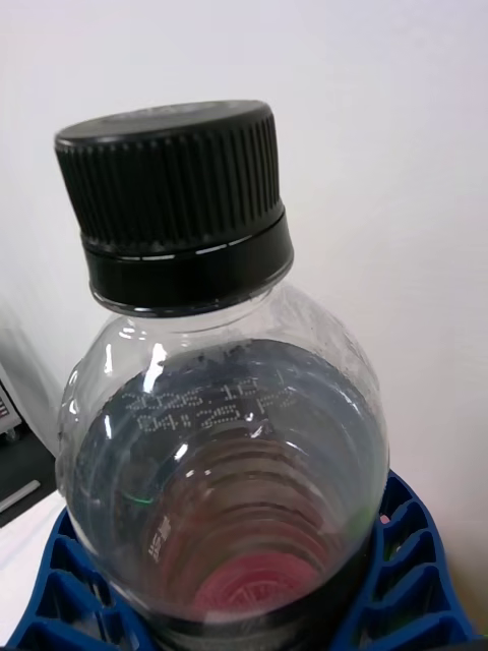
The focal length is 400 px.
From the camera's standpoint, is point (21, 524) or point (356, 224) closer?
point (356, 224)

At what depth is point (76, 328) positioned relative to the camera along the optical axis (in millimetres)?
644

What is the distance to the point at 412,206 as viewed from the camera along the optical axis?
0.580 feet

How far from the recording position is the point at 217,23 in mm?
211

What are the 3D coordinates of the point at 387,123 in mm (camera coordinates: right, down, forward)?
(63, -88, 169)

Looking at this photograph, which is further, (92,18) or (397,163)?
(92,18)

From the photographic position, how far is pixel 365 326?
0.739 feet

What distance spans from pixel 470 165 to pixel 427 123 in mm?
24

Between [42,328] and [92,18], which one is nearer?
[92,18]

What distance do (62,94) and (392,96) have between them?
32.0 cm

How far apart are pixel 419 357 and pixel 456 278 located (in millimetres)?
49

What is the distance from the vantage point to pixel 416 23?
15.0 centimetres

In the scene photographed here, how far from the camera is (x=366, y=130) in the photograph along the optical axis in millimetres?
177

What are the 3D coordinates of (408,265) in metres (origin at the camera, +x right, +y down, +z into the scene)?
(0.081, -0.030, 0.191)

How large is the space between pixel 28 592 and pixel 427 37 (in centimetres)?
76.9

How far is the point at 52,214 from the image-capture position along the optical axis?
1.673 ft

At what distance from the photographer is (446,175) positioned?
6.36 inches
